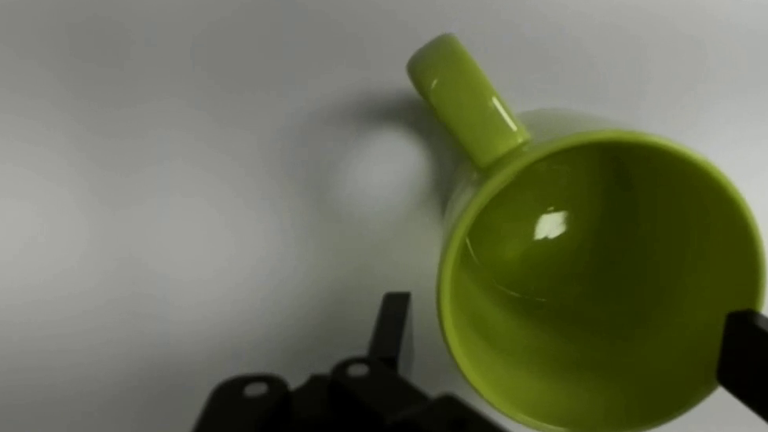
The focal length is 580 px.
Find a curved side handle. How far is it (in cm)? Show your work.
Location: (466, 100)
Edges: (440, 120), (490, 82)
Apparent size = sqrt((490 - 440)^2 + (120 - 82)^2) = 63 px
Actual size: about 1.7 cm
Distance = focal length * actual size / apparent size = 580 * 1.7 / 63 = 15.7 cm
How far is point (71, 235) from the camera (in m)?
0.241
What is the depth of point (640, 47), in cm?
21.9
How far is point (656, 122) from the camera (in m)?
0.228
